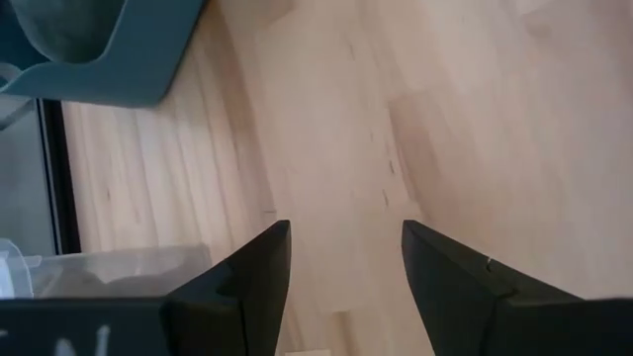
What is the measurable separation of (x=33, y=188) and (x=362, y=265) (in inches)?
16.44

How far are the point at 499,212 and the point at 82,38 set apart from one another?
0.349 meters

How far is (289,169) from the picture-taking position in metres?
0.261

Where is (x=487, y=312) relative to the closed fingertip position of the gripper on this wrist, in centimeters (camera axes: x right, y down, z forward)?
(2.2, 0.6, -4.9)

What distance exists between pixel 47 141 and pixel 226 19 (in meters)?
0.282

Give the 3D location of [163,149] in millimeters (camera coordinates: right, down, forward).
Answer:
(-158, -32, 323)

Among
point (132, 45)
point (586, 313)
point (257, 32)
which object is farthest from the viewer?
point (257, 32)

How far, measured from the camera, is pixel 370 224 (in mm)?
231

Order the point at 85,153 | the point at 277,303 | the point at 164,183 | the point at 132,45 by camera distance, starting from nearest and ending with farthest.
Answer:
1. the point at 277,303
2. the point at 132,45
3. the point at 164,183
4. the point at 85,153

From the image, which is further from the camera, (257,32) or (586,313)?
(257,32)

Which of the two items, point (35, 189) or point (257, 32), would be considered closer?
point (257, 32)

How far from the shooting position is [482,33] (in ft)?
0.675

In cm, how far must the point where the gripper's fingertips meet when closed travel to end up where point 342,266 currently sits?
13.6

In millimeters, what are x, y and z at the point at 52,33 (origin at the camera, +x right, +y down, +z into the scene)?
(-219, -122, 261)

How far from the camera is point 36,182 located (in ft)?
1.276

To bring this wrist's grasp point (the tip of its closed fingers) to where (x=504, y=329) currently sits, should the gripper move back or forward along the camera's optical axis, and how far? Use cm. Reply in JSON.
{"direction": "back", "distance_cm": 5.4}

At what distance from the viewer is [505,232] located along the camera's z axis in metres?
0.195

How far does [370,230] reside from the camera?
9.09 inches

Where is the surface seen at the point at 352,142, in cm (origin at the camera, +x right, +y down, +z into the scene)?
(2.5, -2.9, 24.0)

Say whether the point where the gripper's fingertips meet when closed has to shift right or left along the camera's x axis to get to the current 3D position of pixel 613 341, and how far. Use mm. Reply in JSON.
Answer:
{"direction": "right", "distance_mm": 24}

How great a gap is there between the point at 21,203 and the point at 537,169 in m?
0.550

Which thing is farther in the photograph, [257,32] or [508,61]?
[257,32]

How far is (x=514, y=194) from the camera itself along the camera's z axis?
19.4cm

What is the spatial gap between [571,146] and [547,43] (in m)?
0.064

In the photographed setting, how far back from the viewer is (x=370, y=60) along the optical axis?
23.7 cm

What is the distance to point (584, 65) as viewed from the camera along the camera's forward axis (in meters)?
0.183

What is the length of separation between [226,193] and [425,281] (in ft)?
0.760
